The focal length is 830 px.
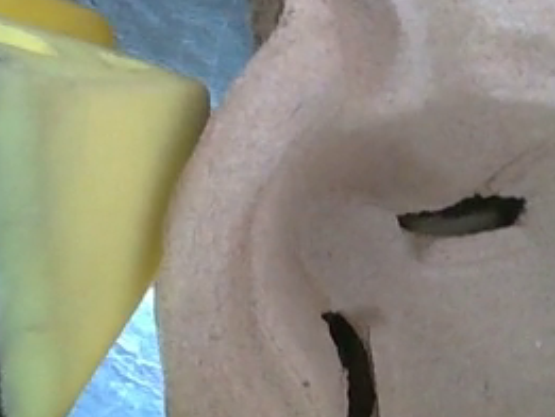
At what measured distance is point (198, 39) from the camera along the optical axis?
0.578ft

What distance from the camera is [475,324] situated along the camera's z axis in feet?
0.358

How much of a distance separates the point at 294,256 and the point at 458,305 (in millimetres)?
26

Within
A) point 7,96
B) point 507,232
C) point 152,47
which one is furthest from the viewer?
point 152,47

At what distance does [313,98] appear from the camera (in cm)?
8.2

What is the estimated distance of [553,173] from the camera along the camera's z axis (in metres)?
0.107

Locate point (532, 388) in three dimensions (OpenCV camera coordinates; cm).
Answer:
(3.4, 2.4, 11.2)

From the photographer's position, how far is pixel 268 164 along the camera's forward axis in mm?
81

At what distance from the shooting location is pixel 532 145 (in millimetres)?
99

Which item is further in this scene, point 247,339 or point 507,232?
point 507,232

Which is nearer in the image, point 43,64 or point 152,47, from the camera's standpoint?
point 43,64

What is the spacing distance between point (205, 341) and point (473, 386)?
0.046 m

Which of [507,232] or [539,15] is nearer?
[539,15]

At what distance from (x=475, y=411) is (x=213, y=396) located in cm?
4.5

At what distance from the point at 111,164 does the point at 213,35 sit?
0.106 meters

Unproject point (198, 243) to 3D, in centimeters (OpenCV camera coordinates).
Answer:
(-0.8, 0.3, 8.0)

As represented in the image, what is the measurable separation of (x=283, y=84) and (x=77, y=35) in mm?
50

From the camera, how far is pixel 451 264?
108 mm

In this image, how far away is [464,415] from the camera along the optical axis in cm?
11.0

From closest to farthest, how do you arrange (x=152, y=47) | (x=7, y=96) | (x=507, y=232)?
(x=7, y=96) < (x=507, y=232) < (x=152, y=47)

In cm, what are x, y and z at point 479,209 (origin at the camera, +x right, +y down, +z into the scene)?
(2.7, 0.0, 11.0)

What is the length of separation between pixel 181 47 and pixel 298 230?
9.1 cm

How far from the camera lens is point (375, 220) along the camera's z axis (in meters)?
0.105
